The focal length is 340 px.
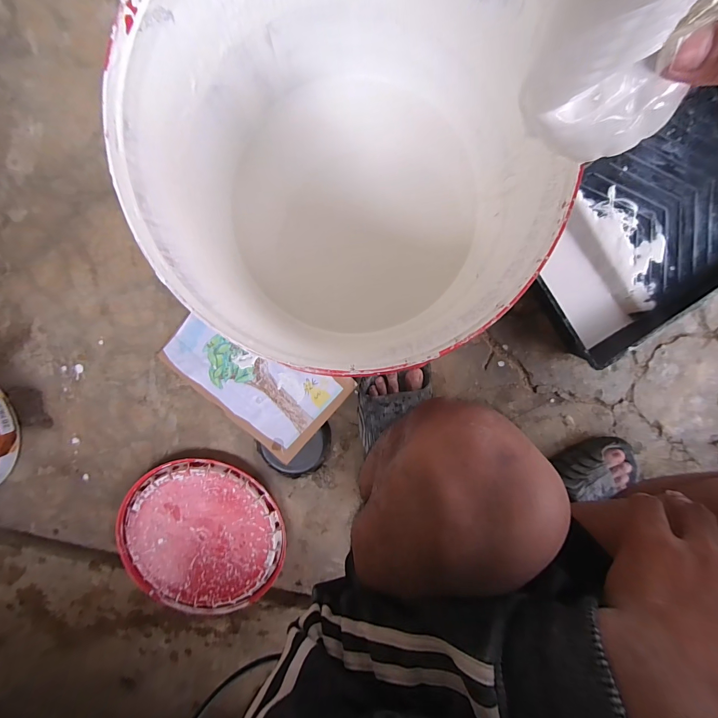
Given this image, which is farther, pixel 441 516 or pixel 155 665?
pixel 155 665

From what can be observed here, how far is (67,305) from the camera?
57.2 cm

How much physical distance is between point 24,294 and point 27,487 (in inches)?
13.23

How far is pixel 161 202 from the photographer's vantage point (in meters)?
0.26

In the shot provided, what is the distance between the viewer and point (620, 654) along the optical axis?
162 mm

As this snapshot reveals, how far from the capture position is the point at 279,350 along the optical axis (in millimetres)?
256

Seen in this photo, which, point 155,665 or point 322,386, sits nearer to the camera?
point 322,386

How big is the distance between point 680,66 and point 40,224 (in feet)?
2.58

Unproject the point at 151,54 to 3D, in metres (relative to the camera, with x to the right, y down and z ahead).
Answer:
(-0.141, -0.206, 0.227)

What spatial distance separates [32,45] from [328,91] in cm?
53.3

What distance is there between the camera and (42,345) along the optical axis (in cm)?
57.1

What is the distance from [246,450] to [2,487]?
420mm

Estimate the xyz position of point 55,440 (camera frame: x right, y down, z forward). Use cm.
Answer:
(-53.1, 14.2, 59.0)

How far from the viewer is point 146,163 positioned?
247 mm

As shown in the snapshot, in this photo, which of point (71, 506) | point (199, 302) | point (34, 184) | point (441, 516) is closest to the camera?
point (441, 516)

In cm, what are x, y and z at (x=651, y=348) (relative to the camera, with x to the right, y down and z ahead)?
(51.1, -1.8, 58.9)

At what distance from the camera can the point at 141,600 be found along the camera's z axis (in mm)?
631

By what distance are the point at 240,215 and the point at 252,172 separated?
0.05 meters

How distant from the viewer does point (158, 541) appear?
23.93 inches

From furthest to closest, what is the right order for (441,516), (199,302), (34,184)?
(34,184)
(199,302)
(441,516)

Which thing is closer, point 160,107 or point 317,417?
point 160,107

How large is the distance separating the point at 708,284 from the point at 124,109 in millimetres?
766

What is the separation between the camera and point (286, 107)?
367 mm
